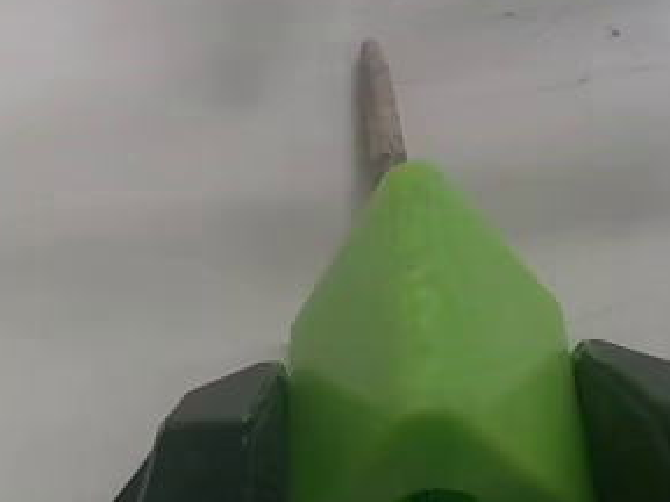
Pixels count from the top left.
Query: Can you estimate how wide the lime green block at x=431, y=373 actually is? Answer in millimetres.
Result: 29
